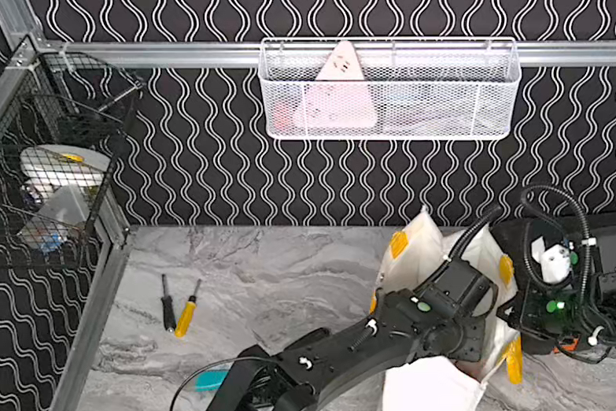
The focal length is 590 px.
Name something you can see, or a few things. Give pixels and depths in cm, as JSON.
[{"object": "pink triangular card", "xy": [337, 98], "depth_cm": 88.1}]
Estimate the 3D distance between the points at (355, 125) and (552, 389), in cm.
54.6
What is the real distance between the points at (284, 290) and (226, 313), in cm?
11.9
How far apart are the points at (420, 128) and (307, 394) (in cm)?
53.3
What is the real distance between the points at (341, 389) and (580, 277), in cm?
30.8
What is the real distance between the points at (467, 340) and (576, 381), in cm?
27.9
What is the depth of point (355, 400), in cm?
98.4
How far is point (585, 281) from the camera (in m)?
0.666
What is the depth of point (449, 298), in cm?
74.3
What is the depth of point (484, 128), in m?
0.930
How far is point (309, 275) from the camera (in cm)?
115.0
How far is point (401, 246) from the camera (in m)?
0.905
